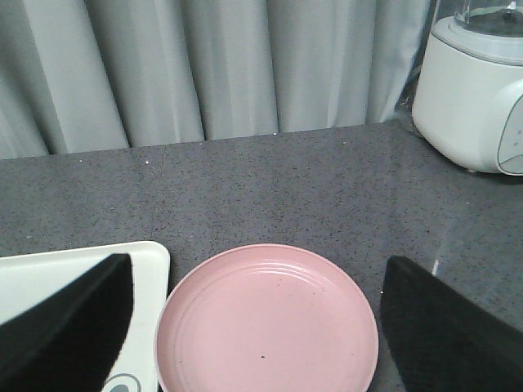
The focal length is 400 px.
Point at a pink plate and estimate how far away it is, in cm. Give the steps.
Location: (265, 318)
Edge pixels: (160, 318), (373, 318)
Size in the image = 373 − 160 = 213 px
True size ≈ 19.7 cm
Distance = focal length × true size ÷ size in the image = 400 × 19.7 ÷ 213 = 37.0 cm
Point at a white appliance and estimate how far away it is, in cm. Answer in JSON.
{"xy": [467, 106], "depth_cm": 52.3}
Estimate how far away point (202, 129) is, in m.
0.69
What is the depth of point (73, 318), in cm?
8.5
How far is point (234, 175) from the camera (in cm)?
61.3
